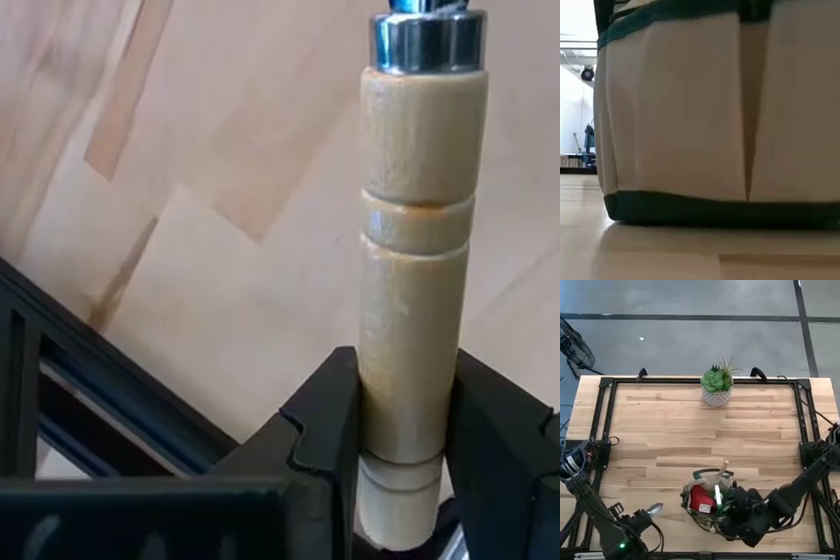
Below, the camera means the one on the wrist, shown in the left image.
(1) Estimate how far from the lens the wooden handle at column 419, row 249 is. A rough figure will do.
Solution: 7 centimeters
(2) Farther one, the surface at column 500, row 151 or the surface at column 218, row 279?
Solution: the surface at column 218, row 279
(3) Which sits further from the lens, the surface at column 232, row 100 or the surface at column 374, row 210?
Solution: the surface at column 232, row 100
(4) What's farther from the viewpoint: the surface at column 423, row 111 or the surface at column 521, row 352?
Solution: the surface at column 521, row 352
(5) Is the surface at column 453, row 277 out past 10 centimeters from the camera?
Solution: no
